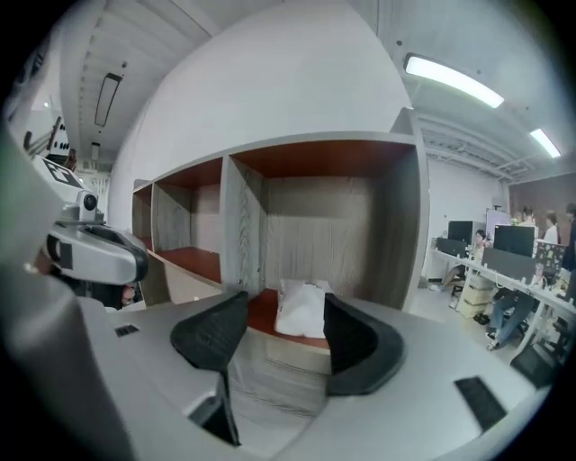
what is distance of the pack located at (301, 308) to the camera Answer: Roughly 17.6 centimeters from the viewpoint.
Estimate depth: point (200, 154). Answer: I'd estimate 37.4 centimeters.
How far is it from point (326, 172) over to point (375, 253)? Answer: Looks like 18.5 centimeters.
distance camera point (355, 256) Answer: Depth: 25.3 centimeters.
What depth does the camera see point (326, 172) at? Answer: Somewhere near 24.0 centimeters.
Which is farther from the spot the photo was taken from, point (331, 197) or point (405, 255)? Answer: I think point (331, 197).
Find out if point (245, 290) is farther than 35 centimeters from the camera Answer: no
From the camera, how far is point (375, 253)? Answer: Depth: 23.9 centimeters.
